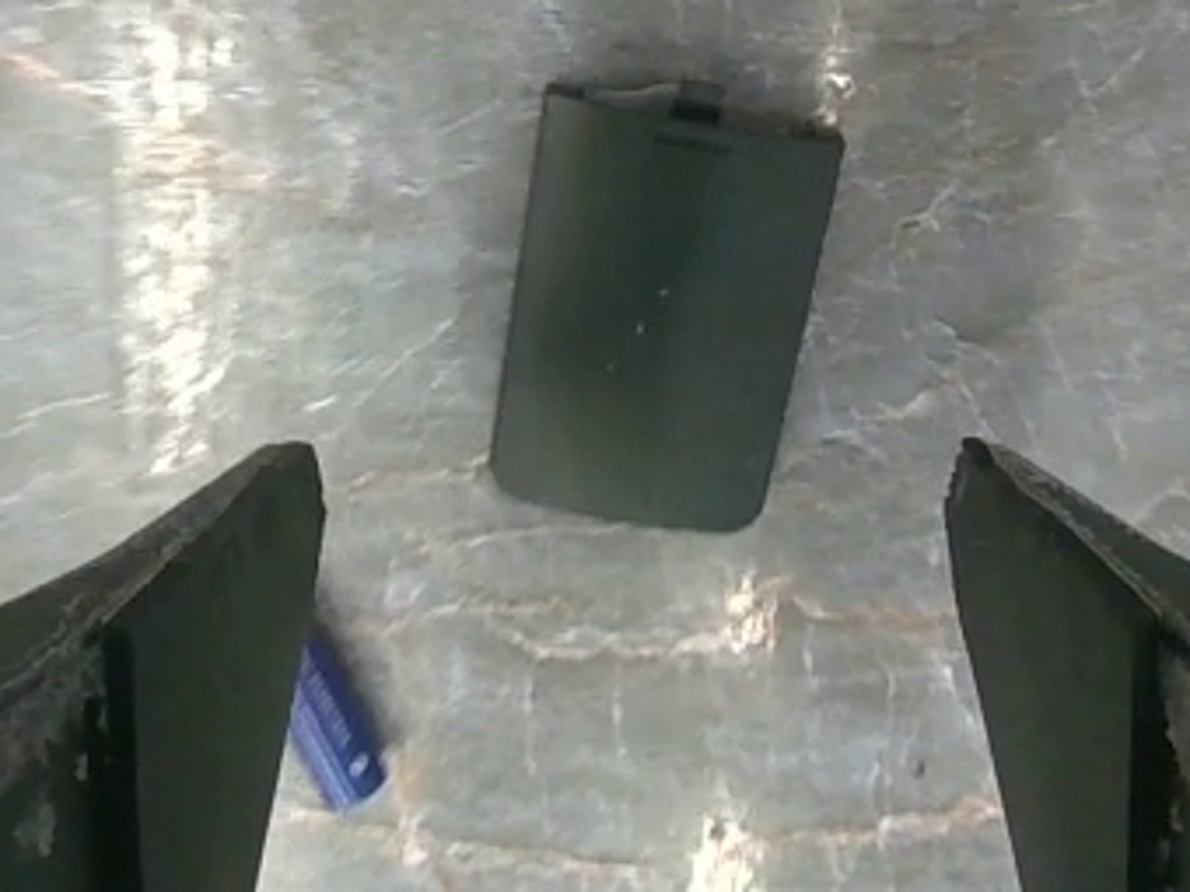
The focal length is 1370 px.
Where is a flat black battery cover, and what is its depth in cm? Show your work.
Pixel: (666, 288)
Opposite edges: (631, 521), (699, 82)
Span in the image = √((699 − 631)² + (521 − 82)²) = 444 px
Physical span ≈ 6.0 cm
Distance = focal length × physical span ÷ span in the image = 1370 × 6.0 ÷ 444 = 18.5 cm
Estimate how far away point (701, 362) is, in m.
0.18
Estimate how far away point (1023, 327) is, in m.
0.18
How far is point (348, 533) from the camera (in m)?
0.19
